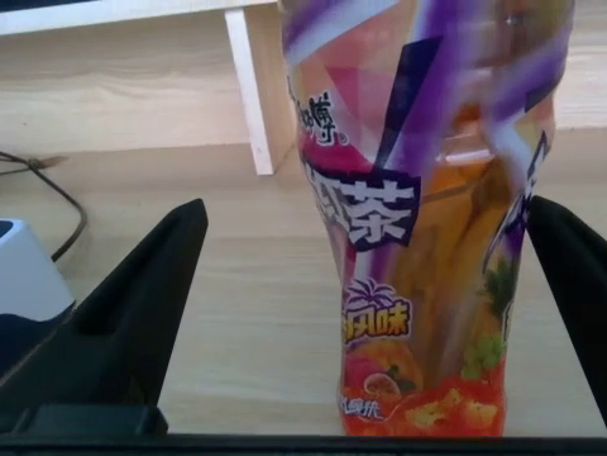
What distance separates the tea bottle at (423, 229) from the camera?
Approx. 9.2 centimetres.
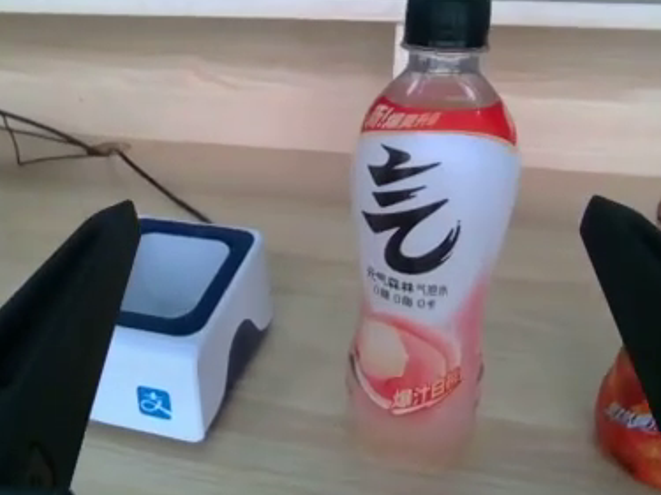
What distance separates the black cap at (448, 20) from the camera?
Approx. 19.3 centimetres.
